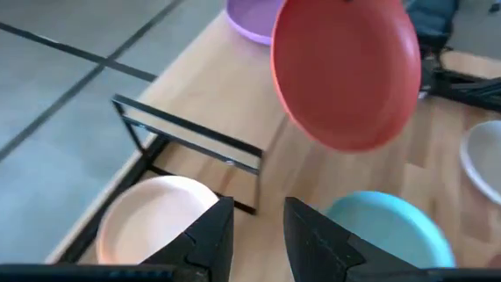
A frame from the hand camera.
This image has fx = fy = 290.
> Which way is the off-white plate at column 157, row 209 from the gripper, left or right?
Left, judging by the image.
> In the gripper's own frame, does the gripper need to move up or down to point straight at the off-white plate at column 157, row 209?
The gripper should go down.
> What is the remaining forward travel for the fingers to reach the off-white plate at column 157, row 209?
0.307 metres or so.
